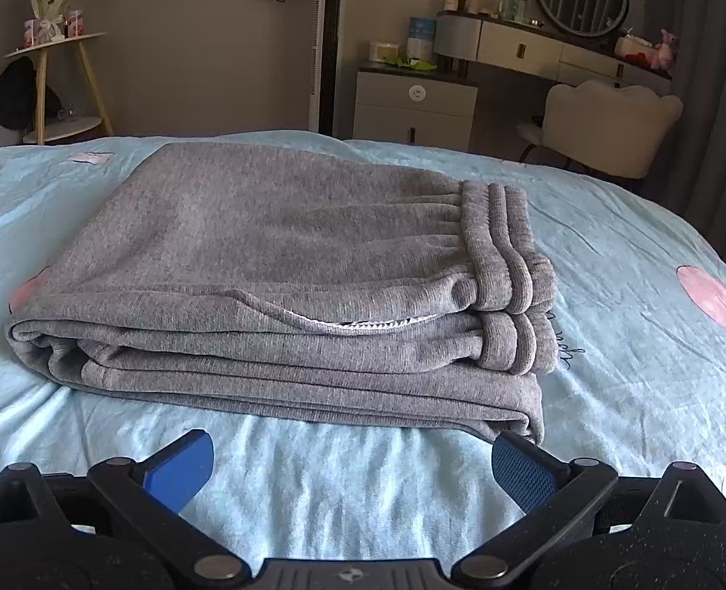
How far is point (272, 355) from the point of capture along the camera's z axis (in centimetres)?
20.8

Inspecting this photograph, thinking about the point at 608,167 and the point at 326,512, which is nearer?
the point at 326,512

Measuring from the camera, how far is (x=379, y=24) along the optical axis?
5.039 ft

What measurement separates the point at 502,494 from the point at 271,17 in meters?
1.91

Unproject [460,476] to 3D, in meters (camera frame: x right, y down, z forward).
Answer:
(0.047, 0.086, 0.201)

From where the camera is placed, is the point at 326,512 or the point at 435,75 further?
the point at 435,75

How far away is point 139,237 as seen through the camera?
10.93 inches

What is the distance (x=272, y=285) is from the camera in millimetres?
219

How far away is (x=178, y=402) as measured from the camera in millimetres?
220

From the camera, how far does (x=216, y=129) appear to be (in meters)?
1.80

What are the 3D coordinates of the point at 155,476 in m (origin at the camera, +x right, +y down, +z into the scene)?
(-0.047, 0.041, 0.089)

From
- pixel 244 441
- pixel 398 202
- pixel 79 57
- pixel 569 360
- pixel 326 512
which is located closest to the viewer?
pixel 326 512

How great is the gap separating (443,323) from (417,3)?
171.6 centimetres

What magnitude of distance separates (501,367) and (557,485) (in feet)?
0.47

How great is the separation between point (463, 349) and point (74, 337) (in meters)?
0.21

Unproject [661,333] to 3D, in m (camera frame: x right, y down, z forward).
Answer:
(0.251, 0.027, 0.318)

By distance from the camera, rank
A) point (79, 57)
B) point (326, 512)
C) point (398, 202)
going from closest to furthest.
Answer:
point (326, 512), point (398, 202), point (79, 57)

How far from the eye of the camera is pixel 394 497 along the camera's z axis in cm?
19.0

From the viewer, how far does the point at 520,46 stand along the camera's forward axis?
4.122 ft

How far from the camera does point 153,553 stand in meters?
0.06

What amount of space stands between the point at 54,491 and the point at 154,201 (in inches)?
10.52

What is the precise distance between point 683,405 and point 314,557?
0.863 ft

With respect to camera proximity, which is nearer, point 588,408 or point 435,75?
point 588,408
